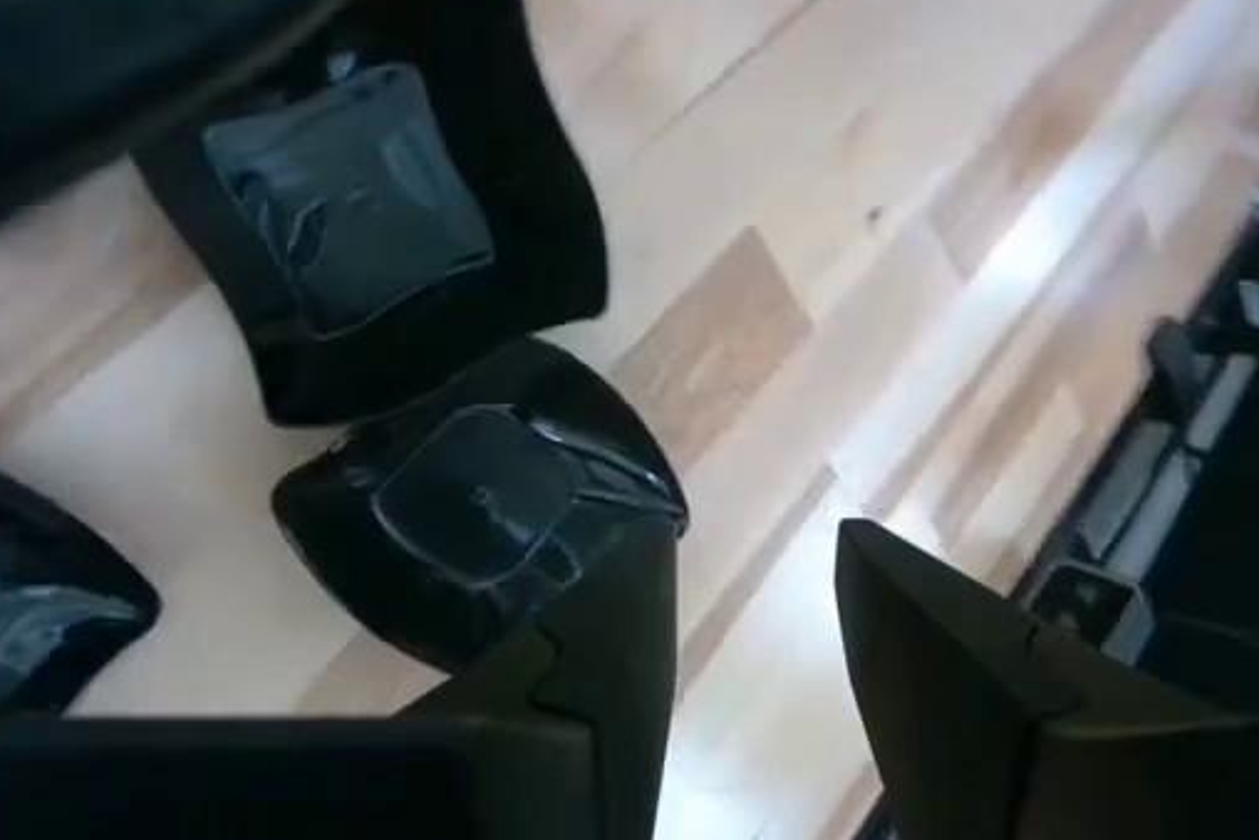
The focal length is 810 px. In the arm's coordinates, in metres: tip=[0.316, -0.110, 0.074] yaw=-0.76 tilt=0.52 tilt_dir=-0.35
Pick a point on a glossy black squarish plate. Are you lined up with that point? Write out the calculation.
Glossy black squarish plate: pixel (472, 501)
Spot straight below the gripper: (530, 439)
Error right in the image ≈ -0.015 m
Error up in the image ≈ -0.014 m
Image right, in the arm's axes = (cos(yaw), sin(yaw)) = (cos(-0.76), sin(-0.76)) = (0.725, -0.689)
Image up, in the arm's axes = (-sin(yaw), cos(yaw)) = (0.689, 0.725)
Move = error right × image right + error up × image up = -0.015 × (0.725, -0.689) + (-0.014) × (0.689, 0.725) = (-0.021, 0.000) m
Target = tip + move = (0.316, -0.110) + (-0.021, 0.000) = (0.295, -0.110) m
Length of the move = √((-0.021)² + 0.000²) = 0.021 m
Lined up (within 0.02 m)? 0.021 ≥ 0.02, so no
